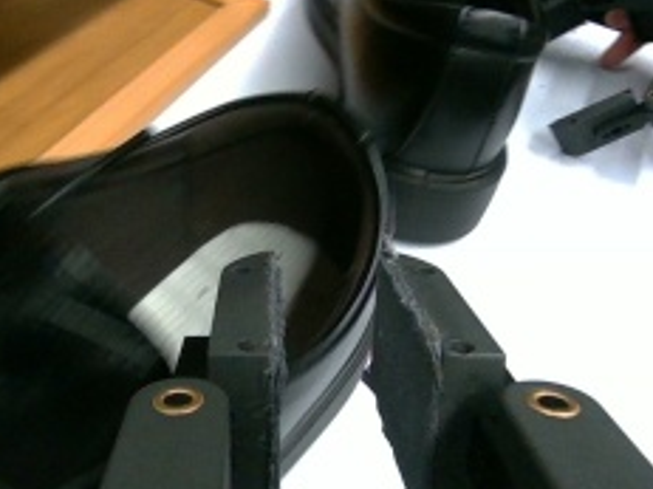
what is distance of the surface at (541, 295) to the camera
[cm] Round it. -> About 27 cm.
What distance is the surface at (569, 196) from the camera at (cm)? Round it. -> The depth is 32 cm.
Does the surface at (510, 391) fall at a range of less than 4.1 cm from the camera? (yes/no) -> no
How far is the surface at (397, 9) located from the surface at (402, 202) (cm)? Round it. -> About 8 cm apart.
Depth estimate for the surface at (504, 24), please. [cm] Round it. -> Roughly 22 cm.
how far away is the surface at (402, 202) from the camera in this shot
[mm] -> It's about 263 mm away.
